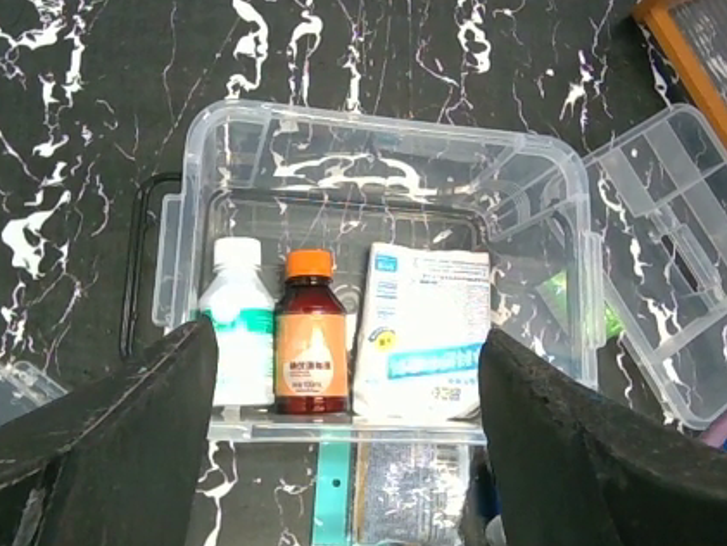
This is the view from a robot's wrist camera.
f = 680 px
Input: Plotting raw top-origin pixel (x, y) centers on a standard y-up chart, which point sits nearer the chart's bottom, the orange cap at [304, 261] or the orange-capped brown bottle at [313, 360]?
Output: The orange cap
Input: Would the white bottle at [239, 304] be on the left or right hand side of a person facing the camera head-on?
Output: Right
